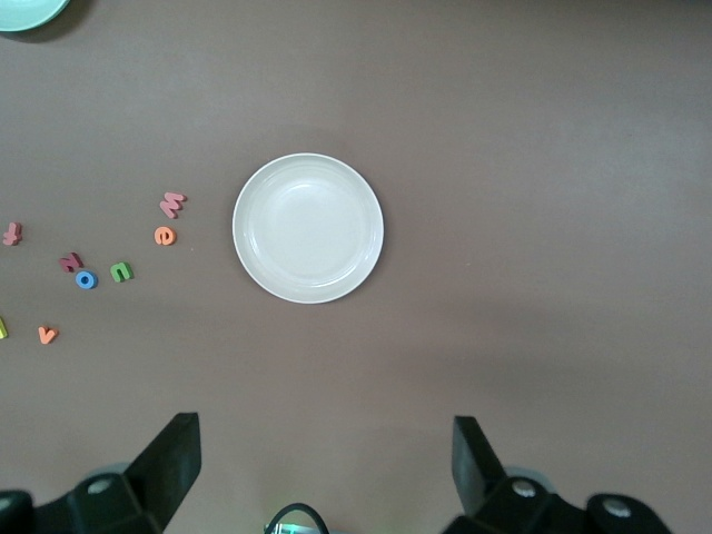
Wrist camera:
**Question:** what is distance between the point at (x=247, y=407) and the point at (x=454, y=369)
Report lengths in centimetres. Answer in a sentence.
**Answer:** The distance from the point at (x=247, y=407) to the point at (x=454, y=369) is 31.4 centimetres.

**Question:** How far off is the point at (x=663, y=300) from whoever took this picture? Report lengths in centimetres. Tell me briefly.
**Answer:** The point at (x=663, y=300) sits 61.0 centimetres from the camera.

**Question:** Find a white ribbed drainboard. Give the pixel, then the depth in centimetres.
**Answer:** I can't see the white ribbed drainboard here.

**Question:** Locate the beige plate with one point.
**Answer:** (x=308, y=227)

